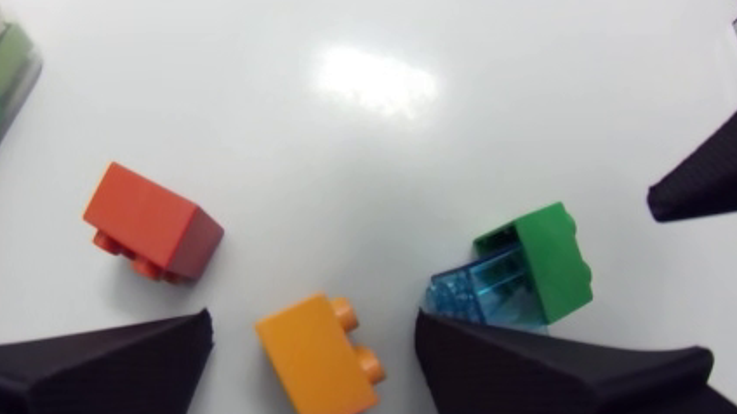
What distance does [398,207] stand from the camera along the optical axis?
0.133 meters

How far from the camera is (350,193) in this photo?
132 millimetres

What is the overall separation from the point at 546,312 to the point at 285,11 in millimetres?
147

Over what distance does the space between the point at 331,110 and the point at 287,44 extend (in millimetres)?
35

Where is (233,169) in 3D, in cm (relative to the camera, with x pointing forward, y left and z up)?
(12.9, 4.6, 1.3)

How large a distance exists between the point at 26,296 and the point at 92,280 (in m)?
0.034

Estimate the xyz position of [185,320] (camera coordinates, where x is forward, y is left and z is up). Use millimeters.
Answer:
(87, 45, -28)

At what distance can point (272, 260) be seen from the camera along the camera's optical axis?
12.3 cm

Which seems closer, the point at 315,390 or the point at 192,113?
the point at 315,390

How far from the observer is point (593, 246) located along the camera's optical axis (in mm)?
141

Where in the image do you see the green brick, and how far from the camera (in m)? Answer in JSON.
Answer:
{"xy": [548, 261], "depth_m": 0.102}

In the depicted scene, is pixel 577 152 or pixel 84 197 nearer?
pixel 84 197

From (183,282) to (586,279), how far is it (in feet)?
0.412

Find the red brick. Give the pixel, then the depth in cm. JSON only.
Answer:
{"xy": [150, 225], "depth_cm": 9.0}

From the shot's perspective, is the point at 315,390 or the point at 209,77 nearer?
the point at 315,390

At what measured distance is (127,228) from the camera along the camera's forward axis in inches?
3.49

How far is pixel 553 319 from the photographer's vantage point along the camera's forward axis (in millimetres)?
99

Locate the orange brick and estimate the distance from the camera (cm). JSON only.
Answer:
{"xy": [320, 362], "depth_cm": 8.7}

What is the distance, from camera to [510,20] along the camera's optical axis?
16.5cm

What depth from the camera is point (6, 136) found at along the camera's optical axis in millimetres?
119
